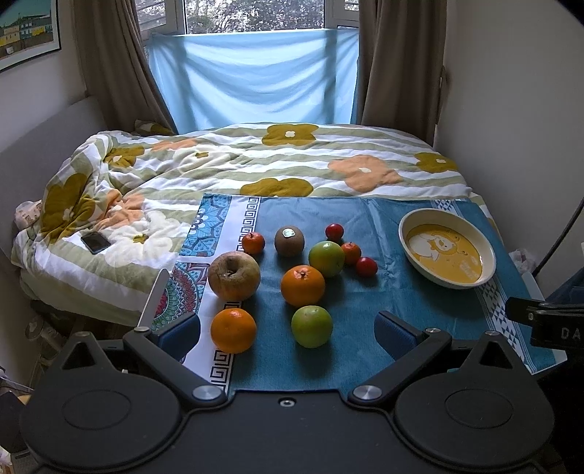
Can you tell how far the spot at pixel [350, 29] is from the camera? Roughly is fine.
The distance from the camera to the spot at pixel [350, 29] is 120 centimeters.
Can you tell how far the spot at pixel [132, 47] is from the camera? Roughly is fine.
The distance from the camera to the spot at pixel [132, 47] is 107 centimeters.
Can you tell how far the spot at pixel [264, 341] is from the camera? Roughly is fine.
The distance from the camera to the spot at pixel [264, 341] is 35 centimeters.
